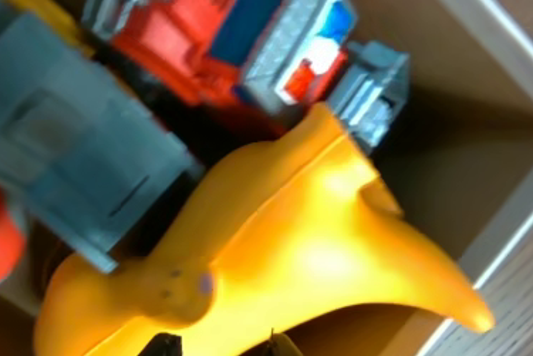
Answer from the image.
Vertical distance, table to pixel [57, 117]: 7.2 cm
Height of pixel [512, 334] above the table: 0.0 cm
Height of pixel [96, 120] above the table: 6.9 cm
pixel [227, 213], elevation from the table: 8.6 cm
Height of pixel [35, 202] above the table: 7.0 cm
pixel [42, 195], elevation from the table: 7.0 cm
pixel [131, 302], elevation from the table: 7.7 cm
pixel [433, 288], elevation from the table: 10.3 cm
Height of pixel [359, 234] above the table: 9.4 cm
